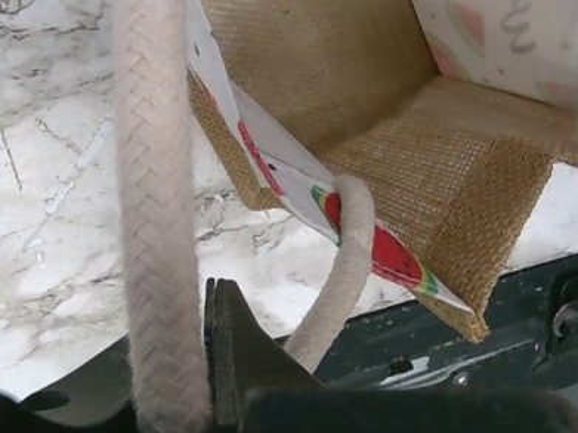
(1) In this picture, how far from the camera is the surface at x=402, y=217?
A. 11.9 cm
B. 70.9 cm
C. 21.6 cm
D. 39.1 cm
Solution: C.
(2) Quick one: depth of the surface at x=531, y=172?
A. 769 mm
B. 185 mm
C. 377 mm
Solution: B.
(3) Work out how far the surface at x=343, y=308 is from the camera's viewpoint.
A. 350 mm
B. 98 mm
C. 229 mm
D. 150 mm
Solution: D.
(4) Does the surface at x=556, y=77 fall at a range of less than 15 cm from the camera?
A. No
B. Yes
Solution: A.
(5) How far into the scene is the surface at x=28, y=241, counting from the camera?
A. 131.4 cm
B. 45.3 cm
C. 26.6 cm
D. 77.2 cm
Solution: C.
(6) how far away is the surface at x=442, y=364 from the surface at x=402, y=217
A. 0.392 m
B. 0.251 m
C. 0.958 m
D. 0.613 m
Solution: B.
